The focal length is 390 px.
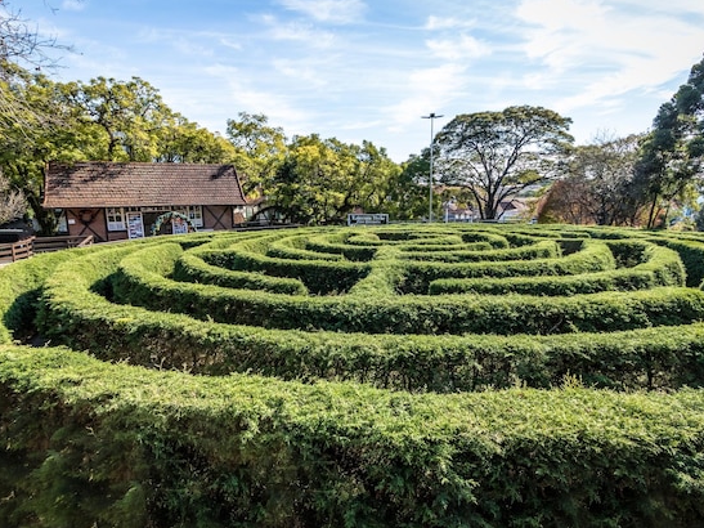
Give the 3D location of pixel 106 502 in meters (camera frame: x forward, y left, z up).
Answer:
(3.61, 2.30, -2.23)

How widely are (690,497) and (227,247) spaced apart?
1432 centimetres

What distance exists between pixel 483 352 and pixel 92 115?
31424 millimetres

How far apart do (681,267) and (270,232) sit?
54.5 ft

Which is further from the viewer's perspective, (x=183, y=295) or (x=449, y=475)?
(x=183, y=295)

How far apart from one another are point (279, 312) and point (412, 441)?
15.8 ft

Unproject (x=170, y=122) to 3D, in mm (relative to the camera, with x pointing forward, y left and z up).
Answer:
(31294, 14721, 11411)

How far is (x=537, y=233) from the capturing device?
19565mm

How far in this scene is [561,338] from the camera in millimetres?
5689

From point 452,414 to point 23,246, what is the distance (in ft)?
77.7

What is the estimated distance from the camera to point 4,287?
8.88 m

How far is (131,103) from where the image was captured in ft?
91.3

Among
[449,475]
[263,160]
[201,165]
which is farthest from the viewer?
[263,160]

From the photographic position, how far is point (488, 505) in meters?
3.03

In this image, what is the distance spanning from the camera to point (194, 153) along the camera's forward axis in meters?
33.2

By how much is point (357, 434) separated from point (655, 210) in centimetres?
3746

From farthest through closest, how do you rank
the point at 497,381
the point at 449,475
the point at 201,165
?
the point at 201,165 → the point at 497,381 → the point at 449,475

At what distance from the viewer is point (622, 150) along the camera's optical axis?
101 feet

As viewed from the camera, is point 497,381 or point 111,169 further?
point 111,169

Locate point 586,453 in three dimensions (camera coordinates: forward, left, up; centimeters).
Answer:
(307, -184, -149)

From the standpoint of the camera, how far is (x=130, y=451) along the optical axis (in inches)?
140

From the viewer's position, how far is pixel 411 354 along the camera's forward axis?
544 cm

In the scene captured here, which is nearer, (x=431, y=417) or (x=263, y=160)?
(x=431, y=417)
